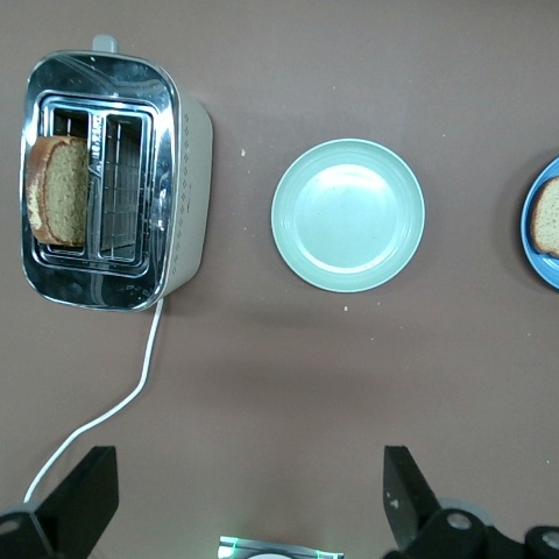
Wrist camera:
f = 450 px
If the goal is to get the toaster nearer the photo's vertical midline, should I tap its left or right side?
left
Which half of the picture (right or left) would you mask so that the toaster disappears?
left
